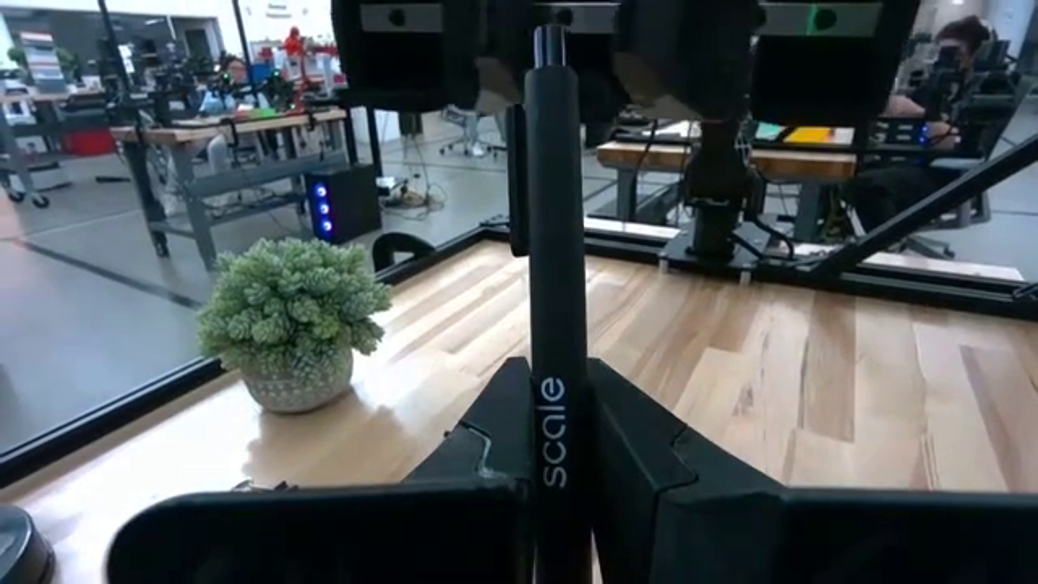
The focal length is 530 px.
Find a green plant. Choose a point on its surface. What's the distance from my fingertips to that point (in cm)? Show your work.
Where the fingertips would meet: at (571, 388), depth ≈ 11.0 cm
Green plant: at (297, 299), depth ≈ 40.8 cm
Forward = object depth - fingertip depth = 40.8 - 11.0 = 29.8 cm
Right of the fingertips ≈ -18.5 cm
Down from the fingertips ≈ -1.7 cm
Straight-line distance = sqrt(forward^2 + right^2 + down^2) = sqrt(29.8^2 + (-18.5)^2 + (-1.7)^2) = 35.1 cm
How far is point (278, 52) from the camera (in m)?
4.003
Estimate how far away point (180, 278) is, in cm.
315.0
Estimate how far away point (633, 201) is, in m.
1.836
